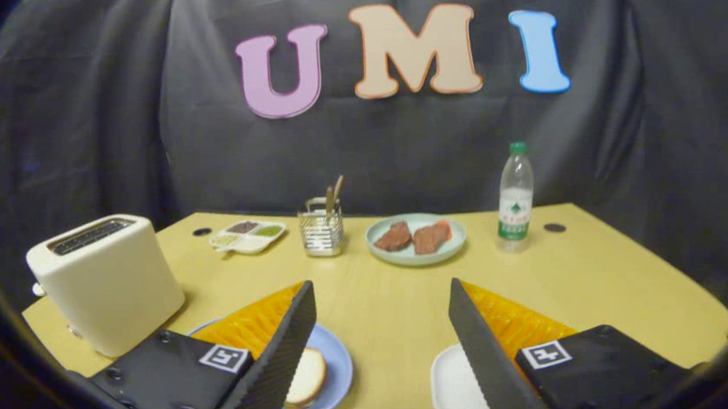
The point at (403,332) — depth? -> ~354 mm
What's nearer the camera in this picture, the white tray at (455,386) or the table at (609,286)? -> the white tray
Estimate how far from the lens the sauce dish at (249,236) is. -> ~678 mm
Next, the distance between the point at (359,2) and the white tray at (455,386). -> ~1063 mm
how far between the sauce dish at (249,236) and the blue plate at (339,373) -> ~504 mm
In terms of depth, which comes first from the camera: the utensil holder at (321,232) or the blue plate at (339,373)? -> the blue plate
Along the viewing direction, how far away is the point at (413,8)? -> ~676 mm
